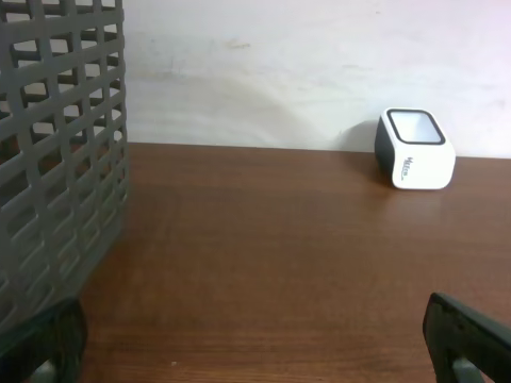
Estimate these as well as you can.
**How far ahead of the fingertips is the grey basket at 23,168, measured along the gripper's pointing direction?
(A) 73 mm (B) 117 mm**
B

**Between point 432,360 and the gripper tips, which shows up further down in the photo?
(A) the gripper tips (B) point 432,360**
B

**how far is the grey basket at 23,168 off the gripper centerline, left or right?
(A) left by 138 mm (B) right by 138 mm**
A

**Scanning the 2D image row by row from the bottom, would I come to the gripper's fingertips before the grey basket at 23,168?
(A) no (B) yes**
B

